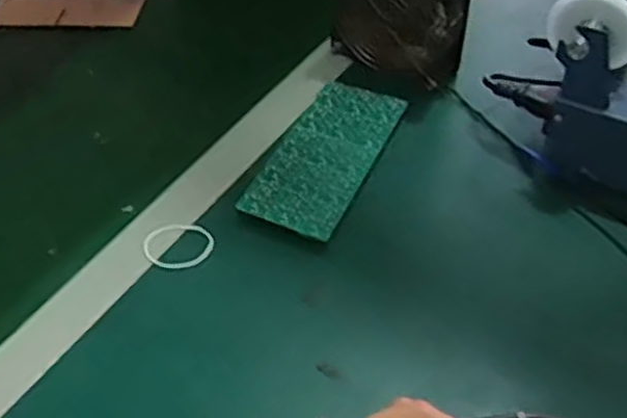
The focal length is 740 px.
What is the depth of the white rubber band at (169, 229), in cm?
57.8
